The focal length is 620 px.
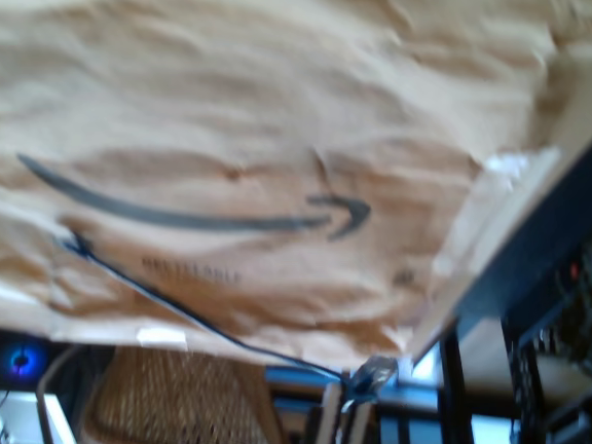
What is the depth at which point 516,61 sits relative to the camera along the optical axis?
0.359 metres

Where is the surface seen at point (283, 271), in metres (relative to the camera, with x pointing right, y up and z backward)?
(-0.012, -0.045, -0.568)

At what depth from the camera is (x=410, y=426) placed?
3.178 m

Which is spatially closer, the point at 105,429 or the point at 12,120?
the point at 12,120

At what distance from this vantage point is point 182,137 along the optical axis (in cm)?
43.8

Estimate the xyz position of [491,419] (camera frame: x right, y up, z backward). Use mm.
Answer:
(899, -910, -2914)

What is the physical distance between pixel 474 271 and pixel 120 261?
0.319 meters

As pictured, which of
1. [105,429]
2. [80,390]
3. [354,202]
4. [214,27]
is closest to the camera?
[214,27]

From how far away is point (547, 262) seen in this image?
2.020 feet

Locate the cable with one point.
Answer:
[160,299]

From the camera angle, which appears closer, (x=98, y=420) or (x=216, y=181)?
(x=216, y=181)

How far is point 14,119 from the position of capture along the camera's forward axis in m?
0.428

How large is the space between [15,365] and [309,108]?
5.429ft

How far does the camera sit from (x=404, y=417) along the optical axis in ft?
10.450

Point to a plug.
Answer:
[370,374]

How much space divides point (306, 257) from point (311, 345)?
0.140 meters

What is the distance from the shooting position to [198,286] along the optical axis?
1.939 ft

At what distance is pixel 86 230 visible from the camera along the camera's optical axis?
528 mm

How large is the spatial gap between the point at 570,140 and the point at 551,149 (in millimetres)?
13
